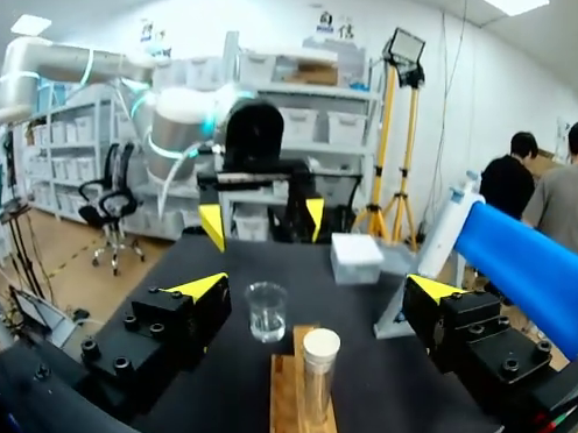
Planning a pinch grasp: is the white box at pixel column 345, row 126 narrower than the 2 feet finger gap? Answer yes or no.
Yes.
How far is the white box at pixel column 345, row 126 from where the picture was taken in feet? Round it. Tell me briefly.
Somewhere near 6 feet.
